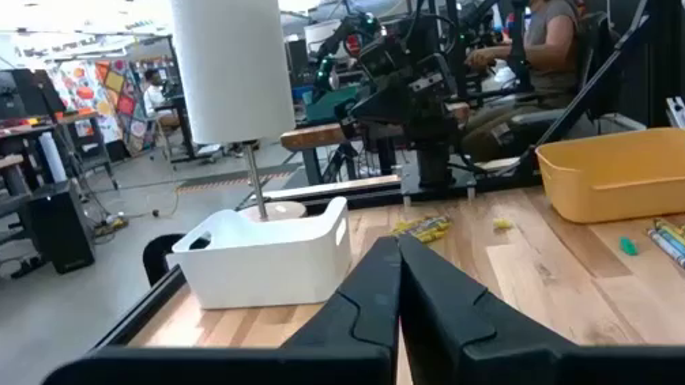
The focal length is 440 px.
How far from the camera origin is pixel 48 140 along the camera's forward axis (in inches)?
156.21

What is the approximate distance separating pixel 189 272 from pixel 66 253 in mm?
3360

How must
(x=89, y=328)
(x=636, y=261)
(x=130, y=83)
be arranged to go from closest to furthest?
(x=636, y=261) → (x=89, y=328) → (x=130, y=83)

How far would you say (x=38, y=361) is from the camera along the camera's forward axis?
86.79 inches

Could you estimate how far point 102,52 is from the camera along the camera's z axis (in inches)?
201.23

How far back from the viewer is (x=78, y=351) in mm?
2214

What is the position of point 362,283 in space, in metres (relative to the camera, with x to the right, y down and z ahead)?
(0.004, 0.016, 0.078)

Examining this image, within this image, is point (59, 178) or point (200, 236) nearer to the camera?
point (200, 236)

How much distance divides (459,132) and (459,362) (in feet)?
2.349

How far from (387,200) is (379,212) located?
0.038m

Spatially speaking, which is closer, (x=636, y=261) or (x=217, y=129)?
(x=636, y=261)

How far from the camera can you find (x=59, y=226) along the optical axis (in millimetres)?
3250

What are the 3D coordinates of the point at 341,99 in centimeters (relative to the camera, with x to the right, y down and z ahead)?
(-0.5, -43.2, 205.4)

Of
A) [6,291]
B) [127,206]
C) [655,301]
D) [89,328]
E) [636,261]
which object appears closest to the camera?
[655,301]

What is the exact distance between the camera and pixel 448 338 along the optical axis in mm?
65

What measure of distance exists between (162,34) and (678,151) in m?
5.610

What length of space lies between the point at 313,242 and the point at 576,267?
28.5cm

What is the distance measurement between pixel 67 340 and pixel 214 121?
2292 millimetres

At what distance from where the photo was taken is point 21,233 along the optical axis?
3.596 meters

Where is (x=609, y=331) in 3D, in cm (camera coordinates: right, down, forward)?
(22.6, 11.8, 36.4)

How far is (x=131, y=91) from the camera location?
5.250 metres

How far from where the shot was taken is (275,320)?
489 mm

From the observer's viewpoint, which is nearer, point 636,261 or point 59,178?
point 636,261
